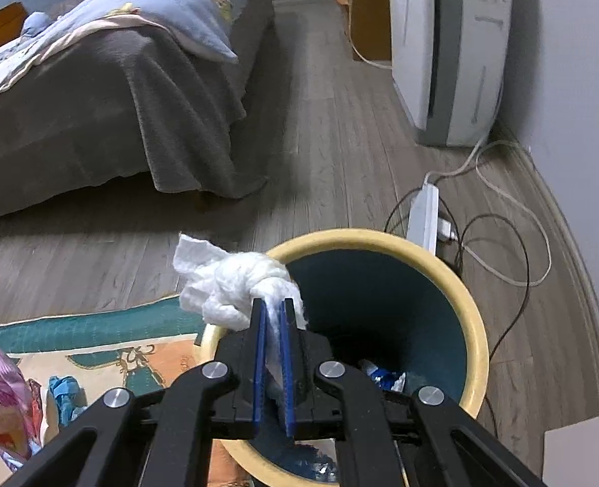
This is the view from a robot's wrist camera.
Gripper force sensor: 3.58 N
Input: how much behind the patterned rug at pixel (114, 360) is the surface at (489, 219)
Output: 35.3 cm.
Input: The surface at (258, 80) or the surface at (164, 239), farther from camera?
Output: The surface at (258, 80).
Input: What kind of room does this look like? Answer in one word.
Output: Bedroom
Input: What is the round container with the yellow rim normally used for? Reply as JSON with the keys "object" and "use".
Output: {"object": "bin", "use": "holding rubbish"}
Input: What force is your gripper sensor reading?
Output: My gripper force sensor is reading 3.58 N.
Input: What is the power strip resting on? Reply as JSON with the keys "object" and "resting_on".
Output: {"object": "power strip", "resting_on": "floor"}
Input: depth check: the surface at (101, 126) vs the crumpled white tissue at pixel (226, 283), which is farther
Output: The surface at (101, 126).
Input: How much farther into the scene does the surface at (276, 82) lie than the surface at (434, 94)?
Output: 46.6 cm.
